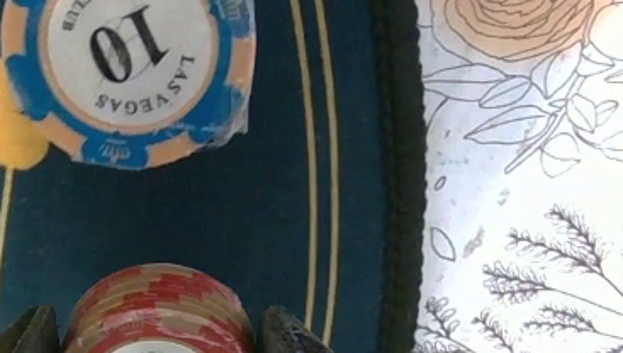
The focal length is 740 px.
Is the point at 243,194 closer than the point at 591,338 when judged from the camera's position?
Yes

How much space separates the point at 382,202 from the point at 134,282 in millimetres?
58

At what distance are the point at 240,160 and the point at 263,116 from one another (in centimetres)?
1.1

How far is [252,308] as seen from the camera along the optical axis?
16.7 centimetres

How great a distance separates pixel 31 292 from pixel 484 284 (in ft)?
0.34

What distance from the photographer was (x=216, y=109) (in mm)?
118

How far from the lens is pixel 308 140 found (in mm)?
158

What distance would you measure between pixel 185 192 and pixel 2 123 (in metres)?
0.04

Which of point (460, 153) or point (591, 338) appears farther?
point (591, 338)

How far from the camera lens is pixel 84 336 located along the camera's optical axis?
0.12 meters

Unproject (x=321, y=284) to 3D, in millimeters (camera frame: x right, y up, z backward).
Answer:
(2, -24, -168)

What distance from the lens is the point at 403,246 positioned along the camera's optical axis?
169mm

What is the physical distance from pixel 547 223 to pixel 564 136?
2.0 centimetres

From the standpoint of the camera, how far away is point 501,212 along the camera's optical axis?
6.90 inches

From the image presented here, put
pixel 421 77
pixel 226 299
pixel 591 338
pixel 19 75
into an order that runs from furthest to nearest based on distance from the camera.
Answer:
pixel 591 338
pixel 421 77
pixel 226 299
pixel 19 75

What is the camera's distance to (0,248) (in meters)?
0.15

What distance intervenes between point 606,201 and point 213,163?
89mm

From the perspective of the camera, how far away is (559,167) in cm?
17.4

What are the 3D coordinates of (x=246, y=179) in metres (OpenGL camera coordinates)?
(-0.014, -0.001, -0.158)

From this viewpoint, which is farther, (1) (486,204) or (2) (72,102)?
(1) (486,204)

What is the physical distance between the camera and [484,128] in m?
0.17

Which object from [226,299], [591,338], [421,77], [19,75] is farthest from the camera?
[591,338]

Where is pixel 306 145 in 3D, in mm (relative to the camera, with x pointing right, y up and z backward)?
(-2, 6, -158)
